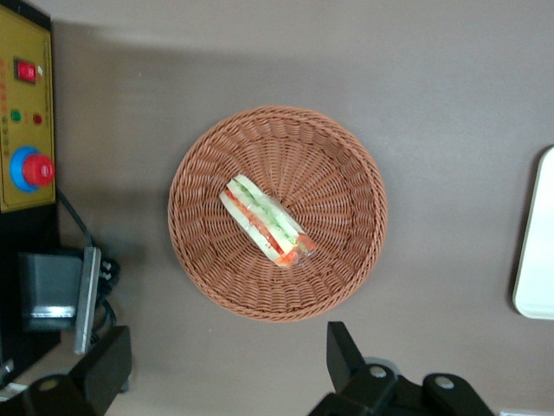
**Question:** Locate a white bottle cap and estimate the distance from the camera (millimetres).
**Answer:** Not found

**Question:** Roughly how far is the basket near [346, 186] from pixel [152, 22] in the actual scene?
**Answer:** About 355 mm

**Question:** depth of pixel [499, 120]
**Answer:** About 477 mm

